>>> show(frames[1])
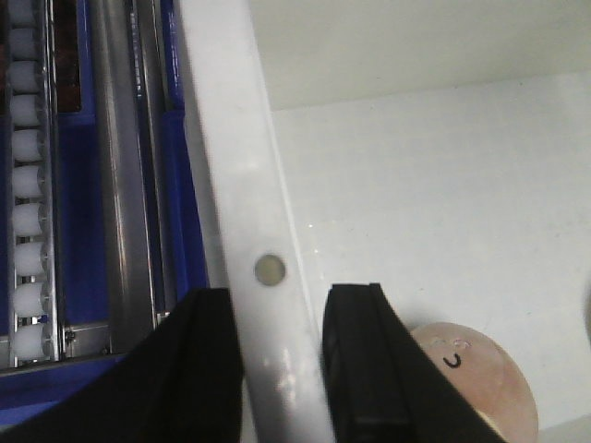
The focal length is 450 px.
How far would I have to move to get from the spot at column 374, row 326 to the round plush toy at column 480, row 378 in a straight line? 17.4 centimeters.
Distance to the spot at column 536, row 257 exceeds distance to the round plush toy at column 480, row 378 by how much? 11.6 centimeters.
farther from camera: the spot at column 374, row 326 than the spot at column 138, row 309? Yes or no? No.
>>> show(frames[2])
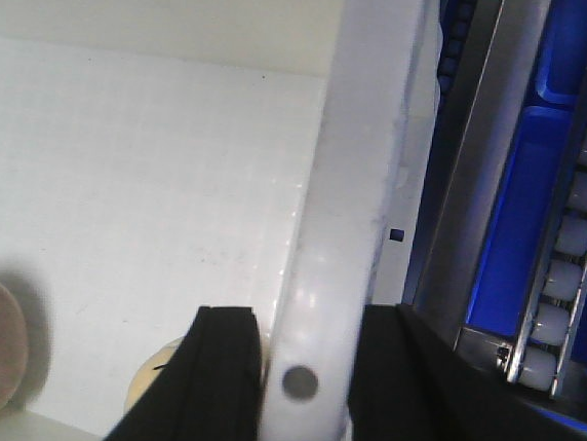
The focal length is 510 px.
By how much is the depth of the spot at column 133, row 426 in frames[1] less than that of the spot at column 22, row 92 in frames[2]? 31.8 centimeters.
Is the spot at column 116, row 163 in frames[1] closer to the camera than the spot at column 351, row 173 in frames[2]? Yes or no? No.
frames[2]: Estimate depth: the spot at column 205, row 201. 34.3 centimeters.
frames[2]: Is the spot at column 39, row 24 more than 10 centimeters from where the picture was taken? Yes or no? Yes.
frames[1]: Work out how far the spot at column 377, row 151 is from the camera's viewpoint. 34.1 centimeters.
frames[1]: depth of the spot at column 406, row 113 35.2 centimeters.
